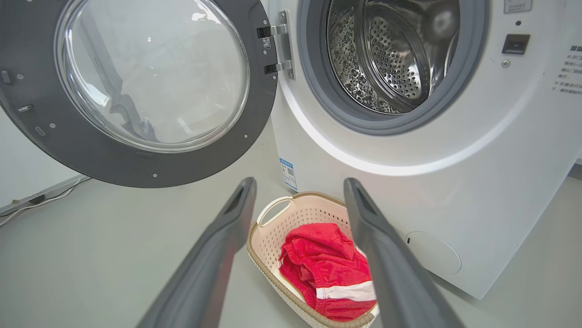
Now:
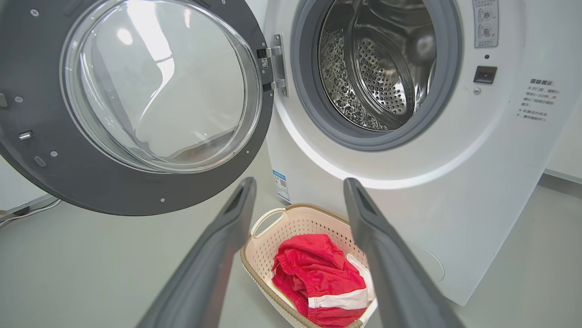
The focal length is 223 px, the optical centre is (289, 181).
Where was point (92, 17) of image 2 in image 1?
out of view
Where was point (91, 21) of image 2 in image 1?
out of view
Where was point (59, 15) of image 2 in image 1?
out of view
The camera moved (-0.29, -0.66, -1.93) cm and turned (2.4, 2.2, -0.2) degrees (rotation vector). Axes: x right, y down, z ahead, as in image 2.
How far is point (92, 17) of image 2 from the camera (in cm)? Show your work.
In image 1: out of view, so can't triangulate
Depth ~ 23.7 cm
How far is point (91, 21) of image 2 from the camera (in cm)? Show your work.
In image 1: out of view, so can't triangulate
Depth ~ 23.7 cm
